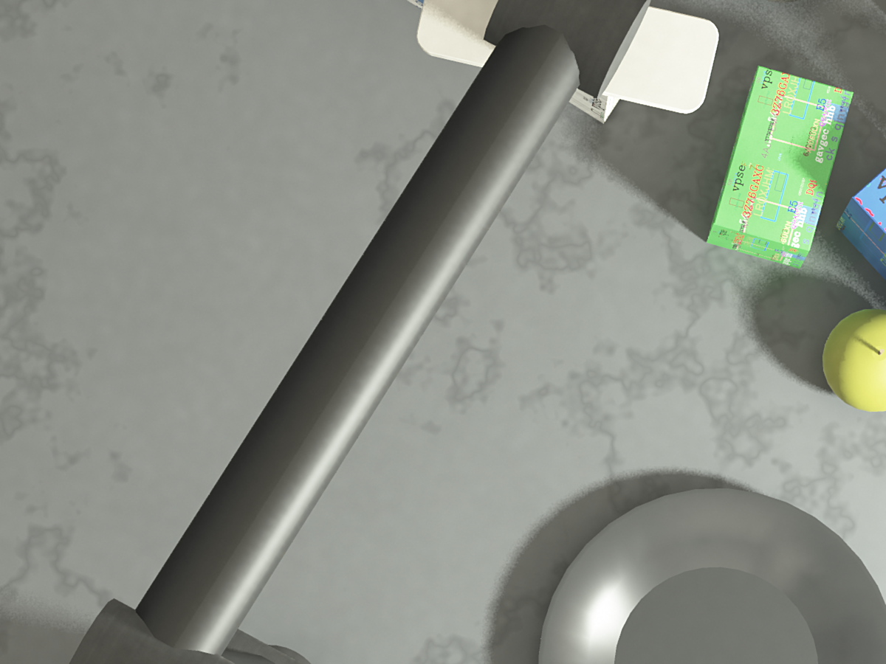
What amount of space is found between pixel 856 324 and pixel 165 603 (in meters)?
0.773

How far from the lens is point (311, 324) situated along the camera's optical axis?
2.162m

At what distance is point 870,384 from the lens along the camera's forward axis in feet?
6.887

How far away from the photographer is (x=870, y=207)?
6.796 ft

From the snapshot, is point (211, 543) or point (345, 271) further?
point (345, 271)

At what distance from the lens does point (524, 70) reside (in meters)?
1.520

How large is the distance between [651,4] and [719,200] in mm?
145

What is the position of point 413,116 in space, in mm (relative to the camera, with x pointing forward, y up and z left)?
(2181, 135, 18)

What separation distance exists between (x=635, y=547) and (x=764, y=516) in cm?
8.1

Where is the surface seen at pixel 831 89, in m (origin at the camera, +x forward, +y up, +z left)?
(2.115, 0.147, -0.236)

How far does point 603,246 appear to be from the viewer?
2167mm

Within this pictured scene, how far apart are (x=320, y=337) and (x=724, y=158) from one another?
0.739m

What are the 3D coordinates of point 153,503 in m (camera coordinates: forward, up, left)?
(2.146, -0.106, 0.179)

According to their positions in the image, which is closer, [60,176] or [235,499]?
[235,499]

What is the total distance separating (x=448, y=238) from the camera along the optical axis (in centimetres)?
149.6

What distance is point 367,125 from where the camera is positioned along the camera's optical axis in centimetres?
218.0

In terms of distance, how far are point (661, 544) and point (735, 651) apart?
0.079 meters

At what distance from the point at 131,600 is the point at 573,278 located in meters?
0.337

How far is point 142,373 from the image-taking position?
2158 millimetres

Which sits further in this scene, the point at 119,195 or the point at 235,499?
the point at 119,195

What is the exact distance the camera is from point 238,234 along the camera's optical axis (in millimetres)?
2171
